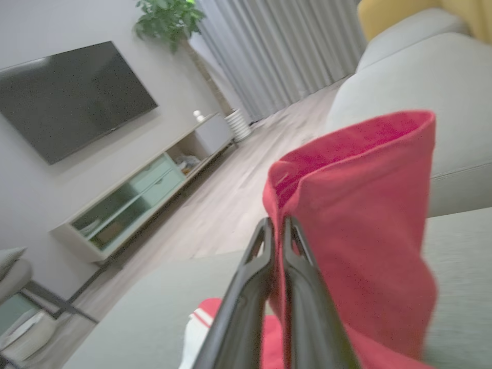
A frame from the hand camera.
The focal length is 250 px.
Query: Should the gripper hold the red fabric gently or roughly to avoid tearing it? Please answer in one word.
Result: Gently
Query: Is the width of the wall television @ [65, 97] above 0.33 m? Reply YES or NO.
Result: YES
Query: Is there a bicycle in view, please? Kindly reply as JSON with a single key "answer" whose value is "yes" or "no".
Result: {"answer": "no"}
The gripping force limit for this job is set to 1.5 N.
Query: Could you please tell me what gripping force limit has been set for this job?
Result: The gripping force limit for this job is 1.5 N.
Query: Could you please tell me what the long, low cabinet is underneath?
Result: The long, low cabinet is under the wall-mounted television.
